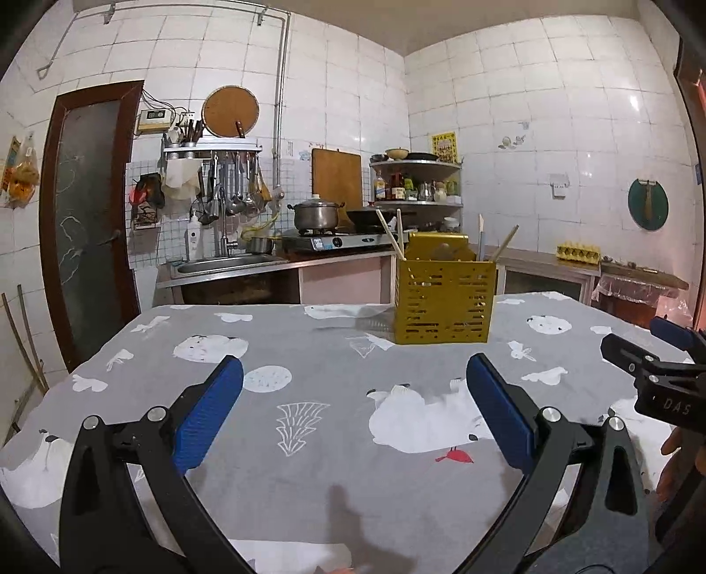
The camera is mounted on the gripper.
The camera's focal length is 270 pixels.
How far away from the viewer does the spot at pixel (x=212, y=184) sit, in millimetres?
1308 mm

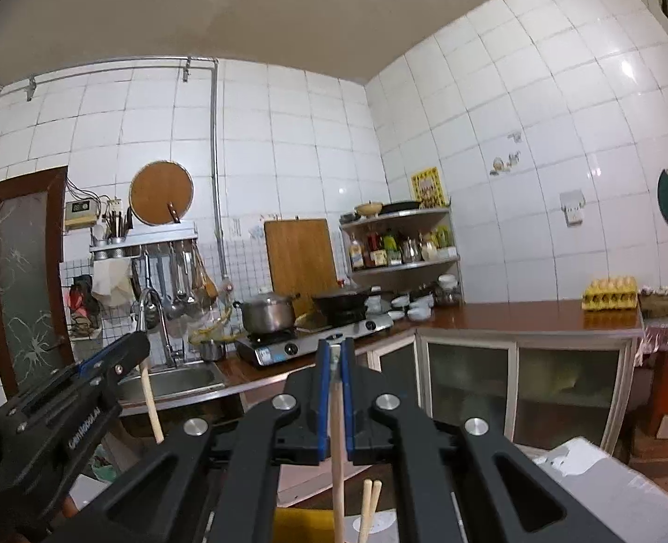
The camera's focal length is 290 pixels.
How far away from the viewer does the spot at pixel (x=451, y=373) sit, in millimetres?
1282 mm

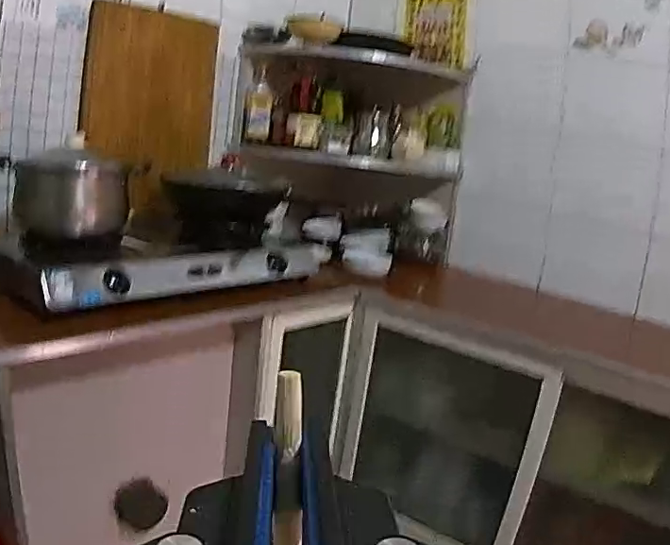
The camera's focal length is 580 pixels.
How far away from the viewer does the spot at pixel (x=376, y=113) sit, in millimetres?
1764 mm

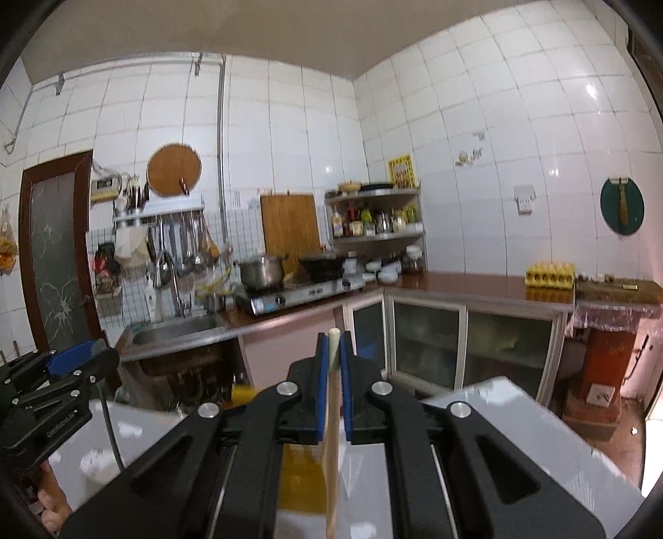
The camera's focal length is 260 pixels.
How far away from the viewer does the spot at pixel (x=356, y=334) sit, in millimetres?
1454 mm

